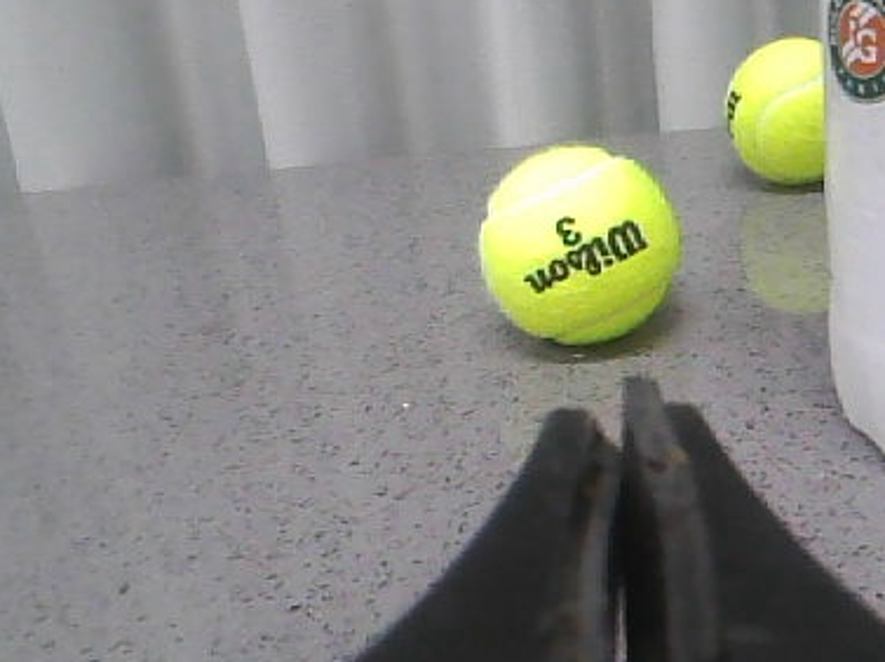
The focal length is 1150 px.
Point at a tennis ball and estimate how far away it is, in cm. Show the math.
Location: (581, 238)
Opposite edges: (480, 245), (679, 245)
Size in pixels = 679 − 480 = 199 px
Actual size ≈ 6.7 cm
Depth = focal length × actual size ÷ size in pixels = 1150 × 6.7 ÷ 199 = 38.7 cm
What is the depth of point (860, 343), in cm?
30.0
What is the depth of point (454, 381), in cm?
38.2
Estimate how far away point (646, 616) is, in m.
0.099
